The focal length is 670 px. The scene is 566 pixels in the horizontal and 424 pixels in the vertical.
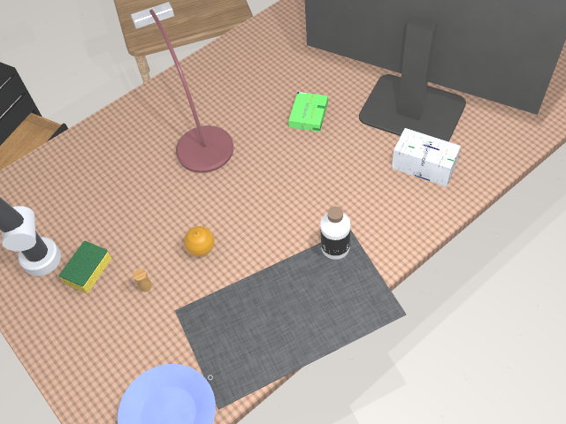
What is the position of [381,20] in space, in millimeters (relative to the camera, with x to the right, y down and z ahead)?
(208, -404, 1407)

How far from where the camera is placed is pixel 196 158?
5.018 feet

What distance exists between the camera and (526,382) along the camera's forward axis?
1990mm

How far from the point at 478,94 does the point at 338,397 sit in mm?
1024

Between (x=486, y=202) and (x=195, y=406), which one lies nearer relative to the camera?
(x=195, y=406)

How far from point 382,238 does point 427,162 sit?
19.1 centimetres

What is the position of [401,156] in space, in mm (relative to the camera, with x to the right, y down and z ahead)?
(258, -120, 1449)

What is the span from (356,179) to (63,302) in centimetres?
67.4

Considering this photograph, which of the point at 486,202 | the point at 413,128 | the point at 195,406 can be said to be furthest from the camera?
the point at 413,128

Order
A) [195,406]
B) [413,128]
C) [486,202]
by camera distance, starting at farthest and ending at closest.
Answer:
[413,128]
[486,202]
[195,406]

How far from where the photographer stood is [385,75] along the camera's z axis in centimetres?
164.3

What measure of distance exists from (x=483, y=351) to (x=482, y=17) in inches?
44.85

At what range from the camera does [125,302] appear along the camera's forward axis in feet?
4.465

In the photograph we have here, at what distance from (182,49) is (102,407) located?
76.82 inches

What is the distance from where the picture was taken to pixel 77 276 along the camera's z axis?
4.462 feet

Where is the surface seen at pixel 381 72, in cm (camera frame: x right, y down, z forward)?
(24.6, -34.7, 166.2)

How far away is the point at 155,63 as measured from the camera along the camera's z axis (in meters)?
2.842

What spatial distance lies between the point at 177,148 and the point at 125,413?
61.1 centimetres

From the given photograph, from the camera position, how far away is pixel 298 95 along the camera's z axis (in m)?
1.603

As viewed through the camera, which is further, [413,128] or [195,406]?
[413,128]

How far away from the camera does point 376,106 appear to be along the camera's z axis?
1590mm

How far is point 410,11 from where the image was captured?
4.433 feet
